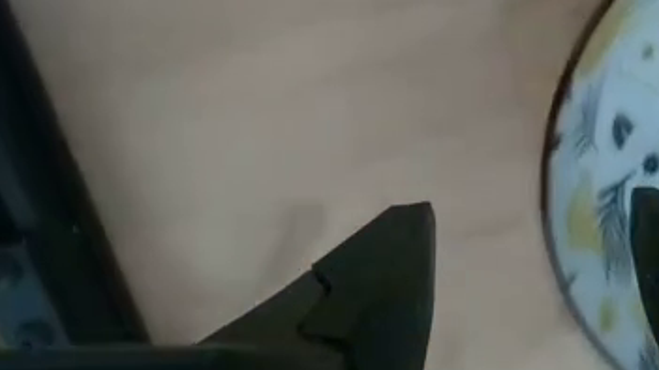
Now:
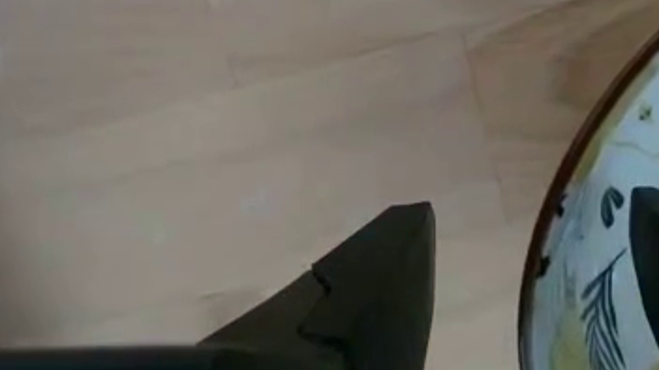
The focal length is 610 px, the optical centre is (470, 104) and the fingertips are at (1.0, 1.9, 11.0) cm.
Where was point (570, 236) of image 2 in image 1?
[583, 144]
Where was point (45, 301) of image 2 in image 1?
[152, 204]
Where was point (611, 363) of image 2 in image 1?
[623, 254]
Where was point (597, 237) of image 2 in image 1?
[610, 154]
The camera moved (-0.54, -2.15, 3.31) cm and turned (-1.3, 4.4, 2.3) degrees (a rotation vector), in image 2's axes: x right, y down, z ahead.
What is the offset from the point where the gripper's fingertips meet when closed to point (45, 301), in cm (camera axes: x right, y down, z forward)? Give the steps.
Match in image 1: (152, 204)
Lens distortion: small
Corrected for the turn = (152, 204) rotated by (1.3, -4.4, -2.3) degrees = (95, 208)
Parallax in y = 208 − 301 = -93 px
Pixels from centre = 208 − 104 = 104 px
Depth = (focal length × move down − pixels from centre × move ahead) / parallax = (610 × (-2.15) − 104 × 3.31) / (-93) = (-1311.5 − 344.24) / (-93) = -1655.74 / (-93) = 17.8 cm
Right of the camera ≈ -12.6 cm
Down from the camera ≈ 5.8 cm
From the fingertips = (right, down, depth) − fingertips = (-12.6, 5.8, 17.8) − (1.0, 1.9, 11.0) = (-13.6, 3.9, 6.8) cm
Would closing now pinch that exact spot? no
